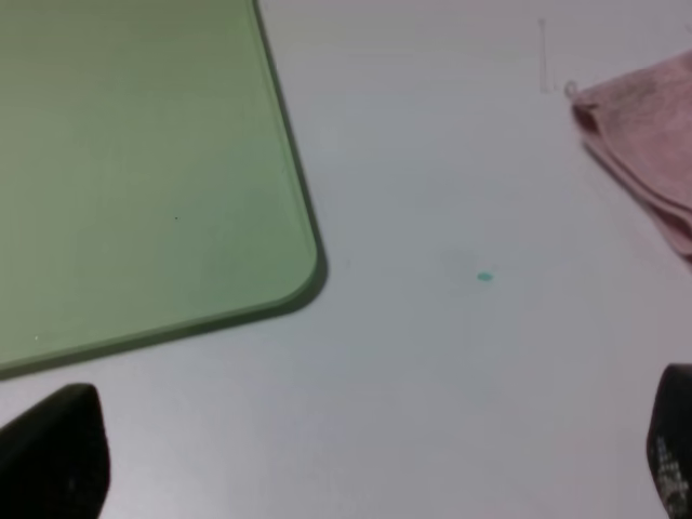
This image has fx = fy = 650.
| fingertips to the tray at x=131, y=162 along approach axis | 358 mm |
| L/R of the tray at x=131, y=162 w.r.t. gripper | left |
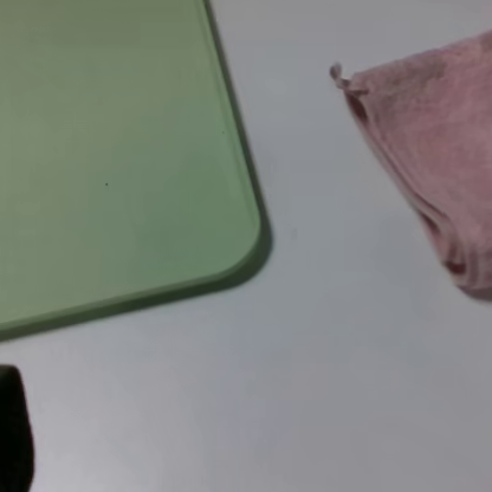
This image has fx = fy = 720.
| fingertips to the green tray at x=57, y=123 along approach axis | 359 mm |
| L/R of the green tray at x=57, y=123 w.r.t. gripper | left |
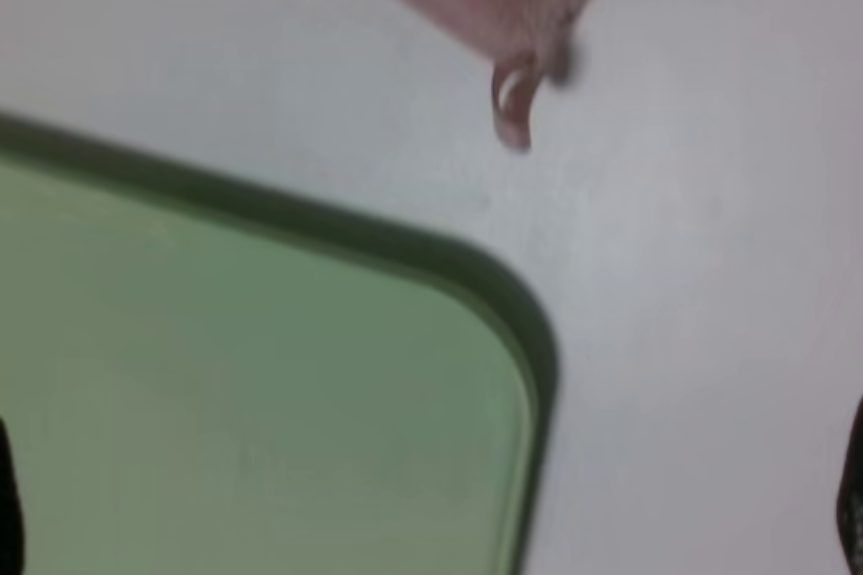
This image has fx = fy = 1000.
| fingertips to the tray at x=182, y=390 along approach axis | 168 mm |
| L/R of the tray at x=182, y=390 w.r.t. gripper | left |
